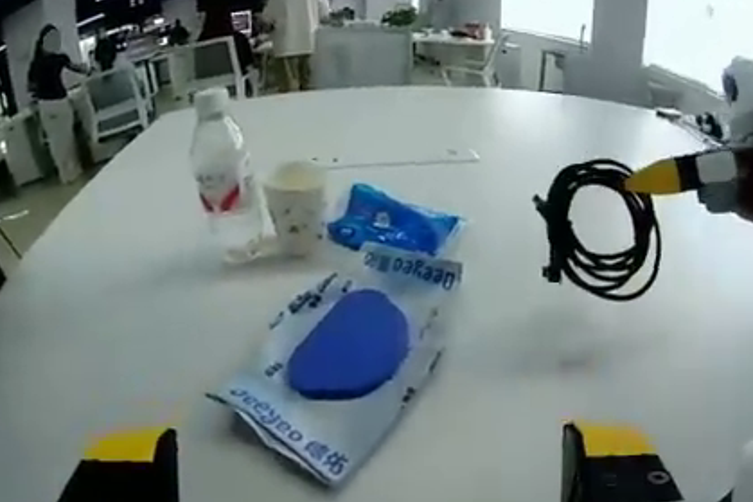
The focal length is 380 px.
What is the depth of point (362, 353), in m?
0.27
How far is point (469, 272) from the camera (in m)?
0.36
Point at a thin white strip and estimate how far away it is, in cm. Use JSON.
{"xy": [398, 162], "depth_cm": 58.0}
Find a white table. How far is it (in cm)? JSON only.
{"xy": [538, 376], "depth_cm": 26.3}
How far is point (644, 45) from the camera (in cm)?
186.3
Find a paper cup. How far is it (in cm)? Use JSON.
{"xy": [297, 200], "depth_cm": 34.1}
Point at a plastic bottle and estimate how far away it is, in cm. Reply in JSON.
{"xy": [220, 171], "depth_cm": 31.7}
